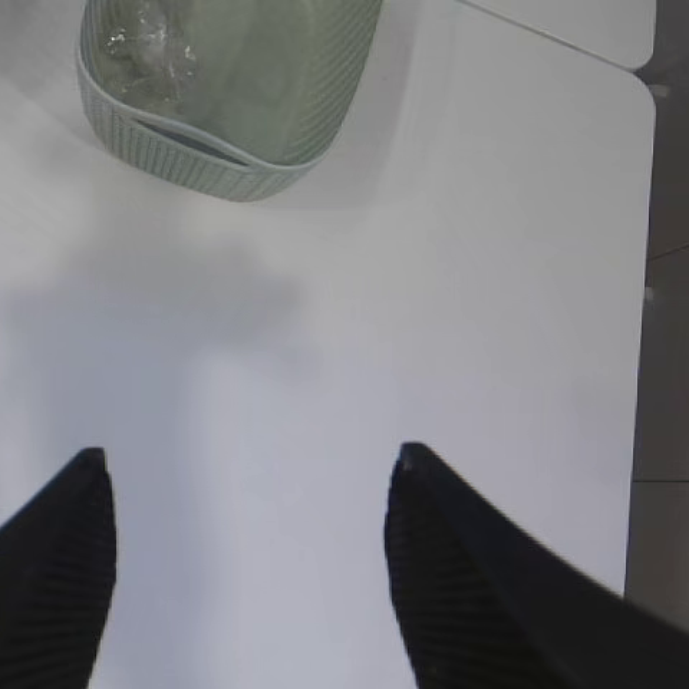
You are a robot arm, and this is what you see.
Operator: Find the offset of the crumpled plastic sheet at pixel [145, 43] from the fingertip point, expressed in the gripper frame. A rough figure will do. Say it as you would aloud.
Robot: five centimetres to the left, five centimetres up, thirty-six centimetres forward
